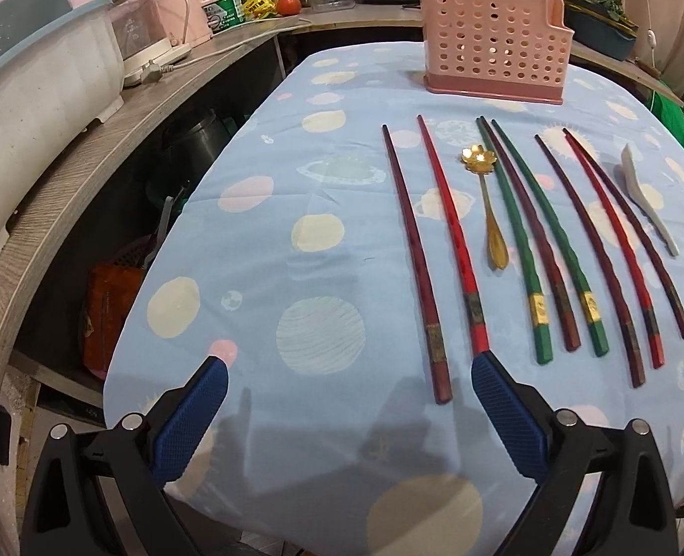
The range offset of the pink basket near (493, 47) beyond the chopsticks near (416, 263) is 2.3 inches.
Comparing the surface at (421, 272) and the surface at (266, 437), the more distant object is the surface at (421, 272).
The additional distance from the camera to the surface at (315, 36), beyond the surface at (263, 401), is 16.1 inches.
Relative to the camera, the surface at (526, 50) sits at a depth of 8.7 inches.
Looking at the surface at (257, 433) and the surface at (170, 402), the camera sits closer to the surface at (170, 402).
